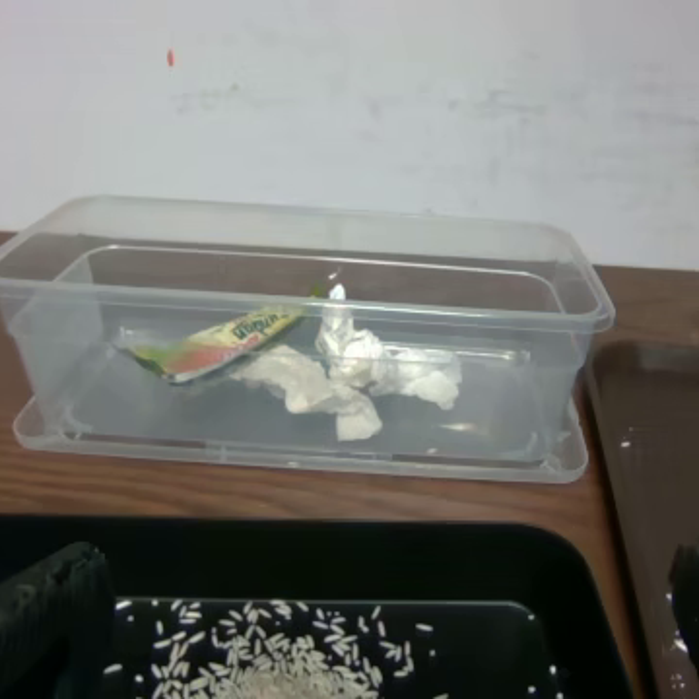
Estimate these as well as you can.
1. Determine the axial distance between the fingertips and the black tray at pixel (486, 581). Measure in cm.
I'd say 13.3 centimetres.
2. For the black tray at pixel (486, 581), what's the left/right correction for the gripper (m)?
0.043 metres right.
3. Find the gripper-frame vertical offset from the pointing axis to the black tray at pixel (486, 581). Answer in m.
Move the gripper 0.140 metres down.
